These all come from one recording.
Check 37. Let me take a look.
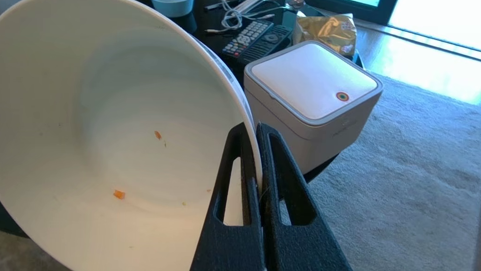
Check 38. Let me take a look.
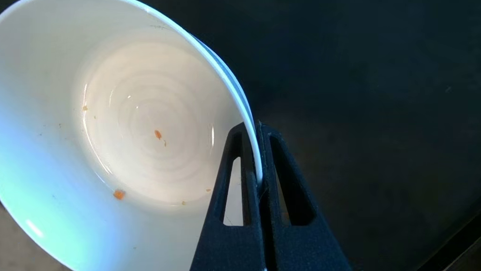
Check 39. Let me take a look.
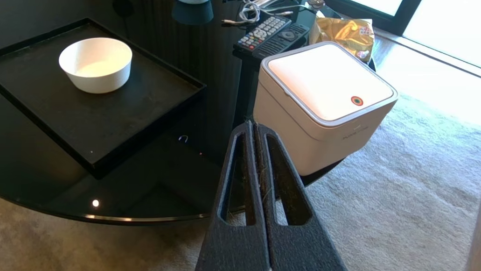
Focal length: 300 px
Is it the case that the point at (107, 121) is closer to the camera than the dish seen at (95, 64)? Yep.
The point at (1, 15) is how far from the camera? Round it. About 66 cm.
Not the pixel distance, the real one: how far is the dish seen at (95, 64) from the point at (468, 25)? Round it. About 213 cm.
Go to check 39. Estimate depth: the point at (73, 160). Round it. About 42 cm.
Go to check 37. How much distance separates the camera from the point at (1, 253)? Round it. About 77 cm.
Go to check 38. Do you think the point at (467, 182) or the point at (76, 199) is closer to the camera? The point at (76, 199).
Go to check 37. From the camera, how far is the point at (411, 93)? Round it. About 134 cm.
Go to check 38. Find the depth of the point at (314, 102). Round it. About 19 cm.
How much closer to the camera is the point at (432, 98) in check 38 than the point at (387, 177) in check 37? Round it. 83 cm.
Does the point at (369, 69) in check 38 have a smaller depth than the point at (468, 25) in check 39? Yep.
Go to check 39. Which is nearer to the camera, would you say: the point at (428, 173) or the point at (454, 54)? The point at (428, 173).
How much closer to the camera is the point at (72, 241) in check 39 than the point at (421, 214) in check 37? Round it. 16 cm.
